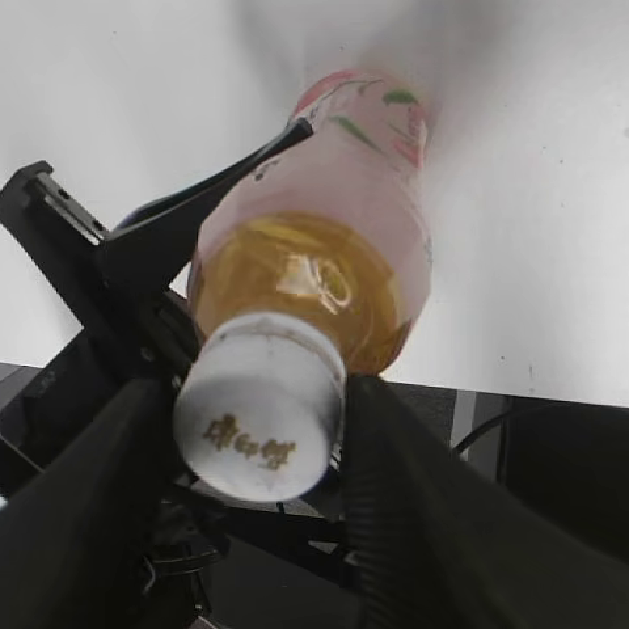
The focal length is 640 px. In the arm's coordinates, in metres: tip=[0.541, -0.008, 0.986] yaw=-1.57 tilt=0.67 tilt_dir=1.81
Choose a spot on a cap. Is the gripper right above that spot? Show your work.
Cap: pixel (260, 417)
Spot straight below the gripper: (252, 425)
Gap right in the picture: about 0.006 m
Gap up in the picture: about 0.010 m
Picture right, in the arm's axes = (cos(yaw), sin(yaw)) = (cos(-1.57), sin(-1.57)) = (0.001, -1.000)
Picture up, in the arm's axes = (-sin(yaw), cos(yaw)) = (1.000, 0.001)
Move = gap right * picture right + gap up * picture up = 0.006 * (0.001, -1.000) + 0.010 * (1.000, 0.001) = (0.010, -0.006) m
Goal = tip + move = (0.541, -0.008) + (0.010, -0.006) = (0.551, -0.014) m
Distance to move = sqrt(0.010^2 + (-0.006)^2) = 0.012 m
Lined up (within 0.02 m)? 0.012 < 0.02, so yes
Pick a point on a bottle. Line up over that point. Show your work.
Bottle: pixel (340, 248)
Spot straight below the gripper: (252, 425)
Gap right in the picture: about -0.003 m
Gap up in the picture: about 0.021 m
Picture right, in the arm's axes = (cos(yaw), sin(yaw)) = (cos(-1.57), sin(-1.57)) = (0.001, -1.000)
Picture up, in the arm's axes = (-sin(yaw), cos(yaw)) = (1.000, 0.001)
Move = gap right * picture right + gap up * picture up = -0.003 * (0.001, -1.000) + 0.021 * (1.000, 0.001) = (0.021, 0.003) m
Goal = tip + move = (0.541, -0.008) + (0.021, 0.003) = (0.562, -0.005) m
Distance to move = sqrt(0.021^2 + 0.003^2) = 0.021 m
Lined up already (within 0.02 m)? 0.021 >= 0.02, so no
